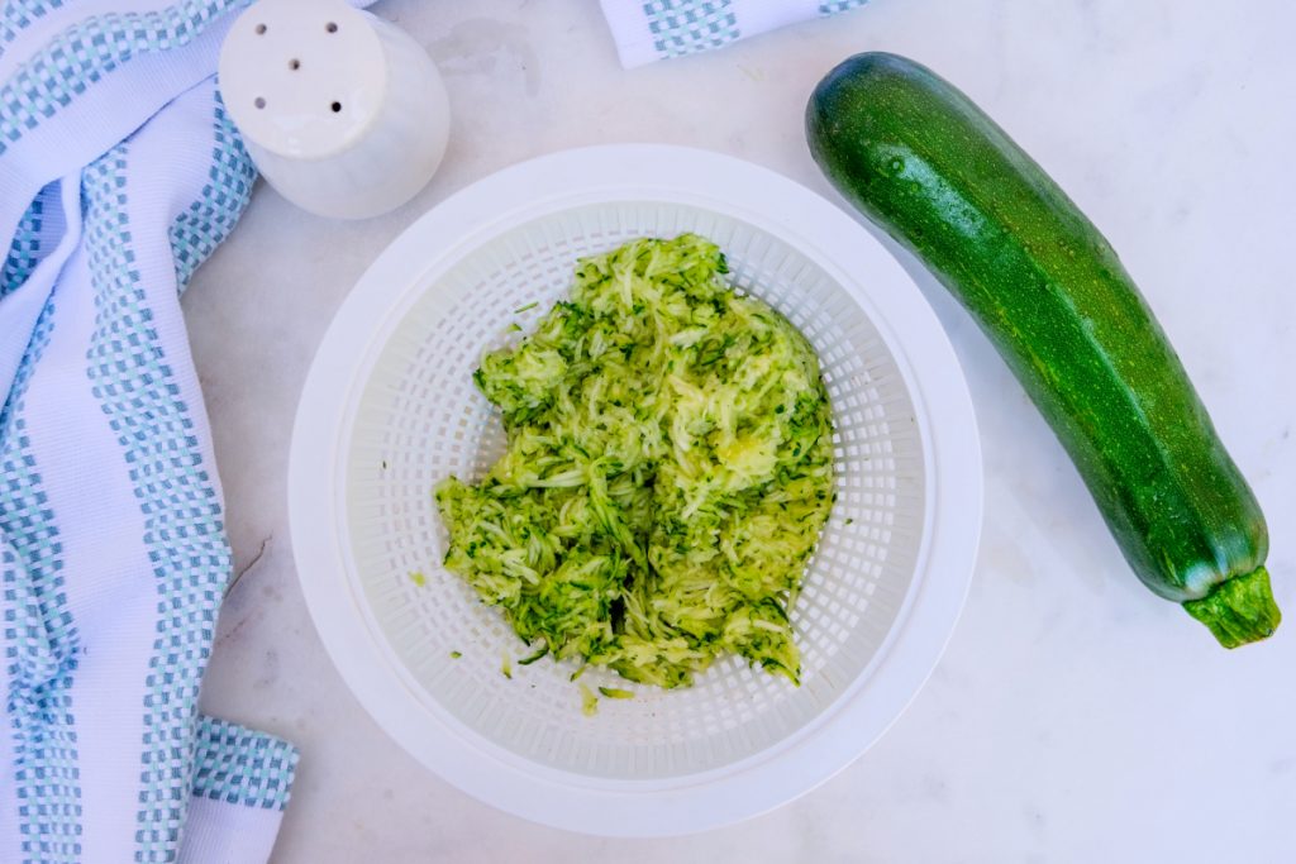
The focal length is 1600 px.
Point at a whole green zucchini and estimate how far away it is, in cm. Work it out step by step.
Pixel: (1056, 328)
Endpoints: (853, 58), (1273, 629)
Span in the image = sqrt((1273 - 853)^2 + (629 - 58)^2) = 709 px
Physical span: about 21.1 cm
Depth = focal length * physical span / span in the image = 1600 * 21.1 / 709 = 47.6 cm
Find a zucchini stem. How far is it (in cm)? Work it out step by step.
Pixel: (1239, 609)
Endpoints: (1194, 616), (1277, 604)
Span in the image = sqrt((1277 - 1194)^2 + (616 - 604)^2) = 84 px
Physical span: about 2.5 cm
Depth = focal length * physical span / span in the image = 1600 * 2.5 / 84 = 47.6 cm
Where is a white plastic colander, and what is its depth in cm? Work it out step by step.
Pixel: (444, 430)
Endpoints: (294, 430), (968, 564)
Span in the image = sqrt((968 - 294)^2 + (564 - 430)^2) = 687 px
Physical span: about 20.1 cm
Depth = focal length * physical span / span in the image = 1600 * 20.1 / 687 = 46.8 cm
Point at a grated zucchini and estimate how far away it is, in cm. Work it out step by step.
Pixel: (649, 472)
Endpoints: (623, 673), (685, 234)
Span in the image = sqrt((685 - 623)^2 + (673 - 234)^2) = 443 px
Physical span: about 13.3 cm
Depth = focal length * physical span / span in the image = 1600 * 13.3 / 443 = 48.0 cm
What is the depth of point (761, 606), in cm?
47.6
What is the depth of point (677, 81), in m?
0.51
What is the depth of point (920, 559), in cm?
45.6
